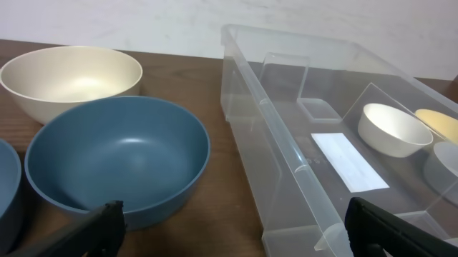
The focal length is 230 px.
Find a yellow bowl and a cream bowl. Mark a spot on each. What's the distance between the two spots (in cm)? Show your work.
Yellow bowl: at (442, 123), depth: about 29.2 cm
Cream bowl: at (56, 78), depth: about 36.9 cm
Difference in the image plane: about 55.4 cm
Depth difference = 36.9 - 29.2 = 7.7 cm
Total distance = sqrt(difference in the image plane^2 + depth difference^2) = sqrt(55.4^2 + 7.7^2) = 55.9 cm
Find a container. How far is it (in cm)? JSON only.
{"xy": [303, 81], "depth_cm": 46.5}
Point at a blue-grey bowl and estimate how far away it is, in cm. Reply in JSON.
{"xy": [122, 150], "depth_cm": 30.2}
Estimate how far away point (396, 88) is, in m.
0.349
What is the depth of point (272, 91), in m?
0.464
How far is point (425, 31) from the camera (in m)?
0.681
